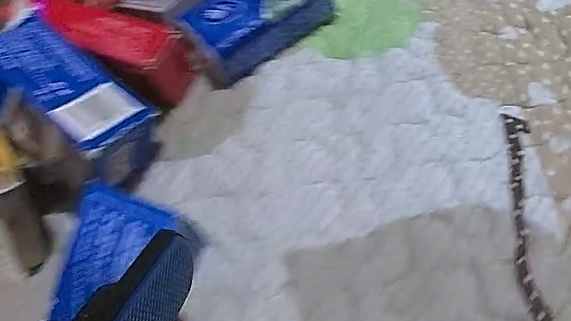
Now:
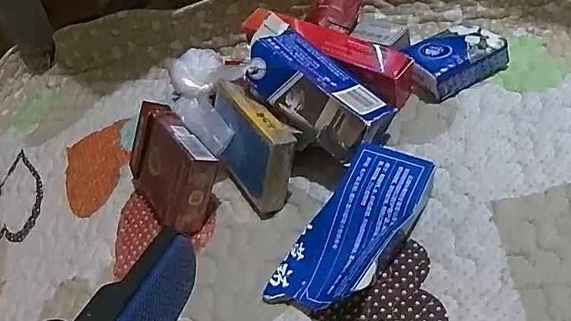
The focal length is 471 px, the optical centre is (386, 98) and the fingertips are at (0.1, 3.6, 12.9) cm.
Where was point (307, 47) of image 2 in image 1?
[45, 40]
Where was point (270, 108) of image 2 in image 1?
[7, 133]
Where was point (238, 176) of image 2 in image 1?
out of view
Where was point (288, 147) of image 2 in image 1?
[13, 194]
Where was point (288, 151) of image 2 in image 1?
[16, 198]
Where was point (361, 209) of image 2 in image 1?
[91, 284]
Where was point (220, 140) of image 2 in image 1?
out of view
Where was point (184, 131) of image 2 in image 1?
out of view
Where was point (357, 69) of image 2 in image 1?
[108, 59]
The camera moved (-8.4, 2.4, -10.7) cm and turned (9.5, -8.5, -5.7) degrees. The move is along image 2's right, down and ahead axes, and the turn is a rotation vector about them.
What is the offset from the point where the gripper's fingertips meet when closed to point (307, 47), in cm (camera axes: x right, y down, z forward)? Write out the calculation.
Same point in image 1: (45, 40)
Lens distortion: too large to triangulate
Estimated depth ~ 31.9 cm
Right of the camera = (x - centre x) * depth / focal length = (307 - 386) * 31.9 / 471 = -5.4 cm
Down from the camera = (y - centre y) * depth / focal length = (47 - 98) * 31.9 / 471 = -3.5 cm
From the fingertips = (right, down, depth) - fingertips = (-5.4, -3.5, 31.9) - (0.1, 3.6, 12.9) = (-5.5, -7.1, 19.0) cm
Between the fingers? no
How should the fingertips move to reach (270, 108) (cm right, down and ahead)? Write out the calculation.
Same point in image 1: (7, 133)
Lens distortion: too large to triangulate
Estimated depth ~ 30.0 cm
Right of the camera = (x - centre x) * depth / focal length = (270 - 386) * 30.0 / 471 = -7.4 cm
Down from the camera = (y - centre y) * depth / focal length = (108 - 98) * 30.0 / 471 = 0.6 cm
From the fingertips = (right, down, depth) - fingertips = (-7.4, 0.6, 30.0) - (0.1, 3.6, 12.9) = (-7.5, -3.0, 17.1) cm
Between the fingers? no
